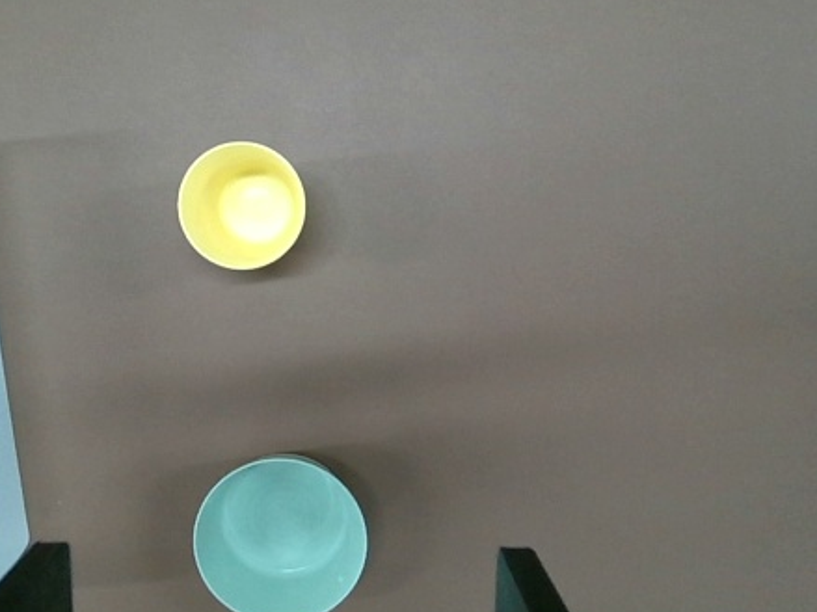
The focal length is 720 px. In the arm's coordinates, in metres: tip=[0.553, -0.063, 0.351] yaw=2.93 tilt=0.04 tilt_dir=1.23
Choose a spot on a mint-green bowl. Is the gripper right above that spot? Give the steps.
Mint-green bowl: at (280, 523)
Spot straight below the gripper: (321, 309)
Offset right in the picture ≈ -0.034 m
Offset up in the picture ≈ -0.156 m
Picture right, in the arm's axes = (cos(yaw), sin(yaw)) = (cos(2.93), sin(2.93)) = (-0.978, 0.210)
Picture up, in the arm's axes = (-sin(yaw), cos(yaw)) = (-0.210, -0.978)
Move = offset right * picture right + offset up * picture up = -0.034 * (-0.978, 0.210) + (-0.156) * (-0.210, -0.978) = (0.066, 0.145) m
Goal = tip + move = (0.553, -0.063) + (0.066, 0.145) = (0.619, 0.082) m
Distance to move = sqrt(0.066^2 + 0.145^2) = 0.159 m
Lined up (within 0.02 m)? 0.159 >= 0.02, so no
